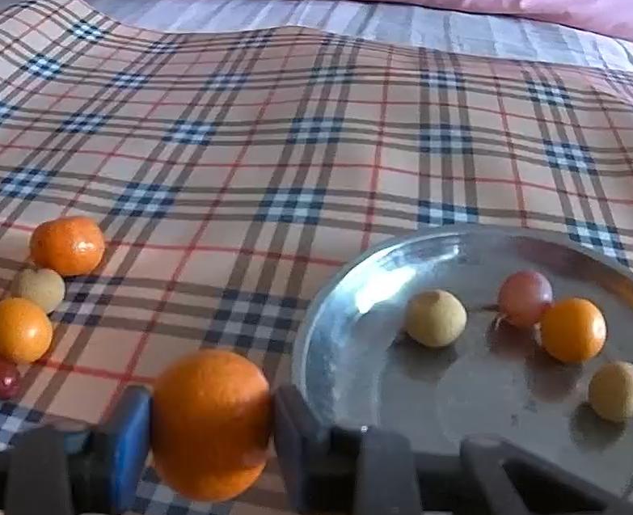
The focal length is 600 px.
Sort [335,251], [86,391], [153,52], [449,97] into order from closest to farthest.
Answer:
[86,391]
[335,251]
[449,97]
[153,52]

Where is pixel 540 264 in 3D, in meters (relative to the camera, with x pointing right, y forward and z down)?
(0.127, 0.325, 0.004)

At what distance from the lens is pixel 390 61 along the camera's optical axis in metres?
0.557

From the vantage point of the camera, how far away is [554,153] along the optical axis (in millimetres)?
441

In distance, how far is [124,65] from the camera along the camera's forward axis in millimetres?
595

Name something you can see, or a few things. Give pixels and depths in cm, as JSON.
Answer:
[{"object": "round orange citrus fruit", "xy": [210, 424], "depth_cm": 13.1}]

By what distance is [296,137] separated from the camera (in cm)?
45.5

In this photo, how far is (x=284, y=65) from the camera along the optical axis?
564mm

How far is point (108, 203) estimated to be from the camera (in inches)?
15.66

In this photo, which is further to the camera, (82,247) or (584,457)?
(82,247)

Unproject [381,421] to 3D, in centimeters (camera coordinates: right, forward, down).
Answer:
(3.0, 26.3, 7.3)

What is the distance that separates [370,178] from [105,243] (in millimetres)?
179

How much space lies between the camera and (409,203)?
15.16 inches

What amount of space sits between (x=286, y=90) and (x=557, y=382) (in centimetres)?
34.9

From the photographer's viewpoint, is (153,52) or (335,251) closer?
(335,251)

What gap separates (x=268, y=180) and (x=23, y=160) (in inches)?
7.88

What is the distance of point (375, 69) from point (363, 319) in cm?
31.2

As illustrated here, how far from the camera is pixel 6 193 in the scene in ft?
1.306
